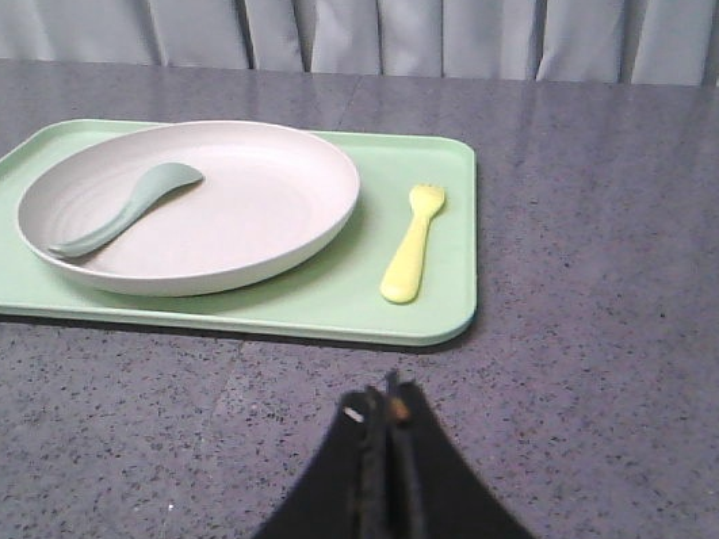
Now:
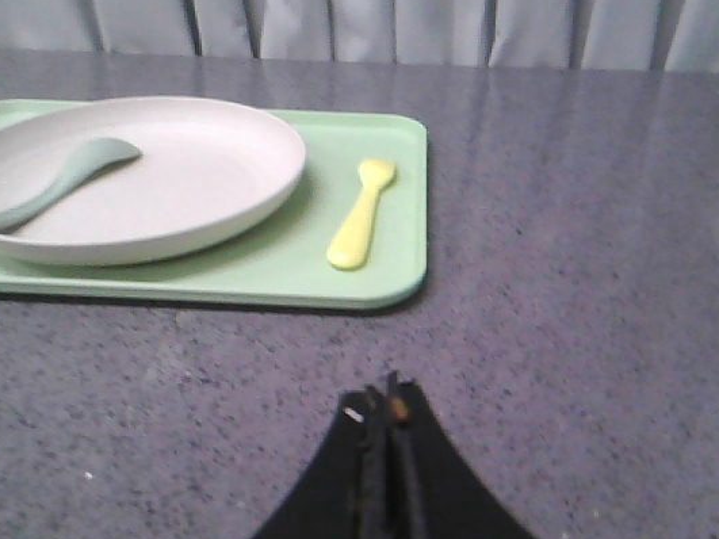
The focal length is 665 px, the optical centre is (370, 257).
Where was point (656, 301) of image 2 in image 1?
[702, 344]
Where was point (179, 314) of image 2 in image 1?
[244, 346]
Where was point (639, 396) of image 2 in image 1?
[684, 445]
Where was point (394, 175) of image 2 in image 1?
[444, 202]
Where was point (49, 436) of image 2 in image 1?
[133, 466]
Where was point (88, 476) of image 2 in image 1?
[170, 507]
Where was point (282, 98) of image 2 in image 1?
[333, 115]
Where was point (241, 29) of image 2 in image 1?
[293, 43]
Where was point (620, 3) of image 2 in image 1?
[673, 17]
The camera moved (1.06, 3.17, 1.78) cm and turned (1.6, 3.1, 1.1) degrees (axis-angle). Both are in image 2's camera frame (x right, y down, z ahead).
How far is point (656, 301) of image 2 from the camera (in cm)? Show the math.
Same point in image 1: (702, 344)
Lens distortion: small
Corrected for the turn = (702, 344) rotated by (-1.6, -3.1, -1.1) degrees = (661, 355)
Disparity in y = 355 − 301 = 54 px
Pixels from centre = 355 − 257 = 98 px
Depth = (focal length × move down − pixels from centre × move ahead) / disparity = (665 × 3.17 − 98 × 1.78) / 54 = (2108.05 − 174.44) / 54 = 1933.61 / 54 = 35.8 cm
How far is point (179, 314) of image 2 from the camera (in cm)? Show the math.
Same point in image 1: (244, 346)
Lens distortion: small
Corrected for the turn = (244, 346) rotated by (-1.6, -3.1, -1.1) degrees = (208, 369)
Disparity in y = 369 − 314 = 55 px
Pixels from centre = 369 − 257 = 112 px
Depth = (focal length × move down − pixels from centre × move ahead) / disparity = (665 × 3.17 − 112 × 1.78) / 55 = (2108.05 − 199.36) / 55 = 1908.69 / 55 = 34.7 cm
